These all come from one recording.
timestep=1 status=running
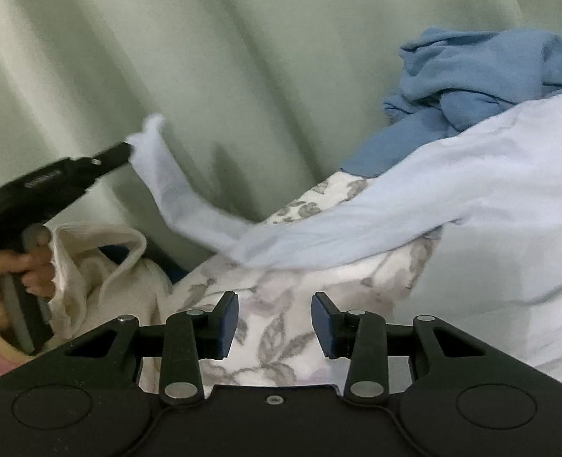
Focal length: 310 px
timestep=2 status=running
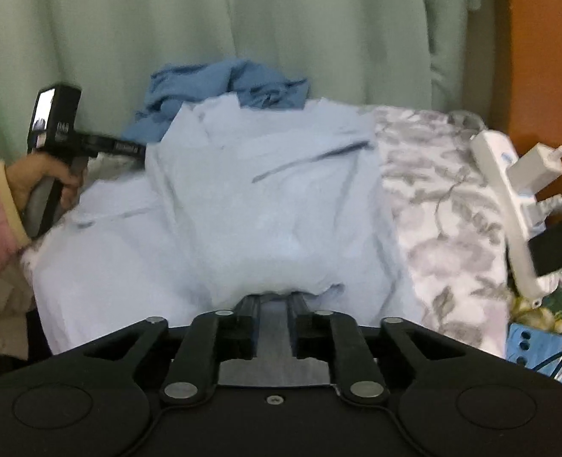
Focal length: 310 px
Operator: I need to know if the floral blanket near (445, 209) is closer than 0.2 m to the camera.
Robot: nope
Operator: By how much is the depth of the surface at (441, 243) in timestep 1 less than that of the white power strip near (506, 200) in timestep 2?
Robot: 0.048 m
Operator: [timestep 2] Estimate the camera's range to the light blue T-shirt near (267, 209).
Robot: roughly 0.270 m
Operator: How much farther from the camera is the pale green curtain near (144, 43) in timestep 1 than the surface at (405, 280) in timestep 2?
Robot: 0.133 m
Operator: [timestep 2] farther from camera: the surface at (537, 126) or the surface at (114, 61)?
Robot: the surface at (114, 61)
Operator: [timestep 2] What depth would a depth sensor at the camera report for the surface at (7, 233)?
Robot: roughly 0.262 m
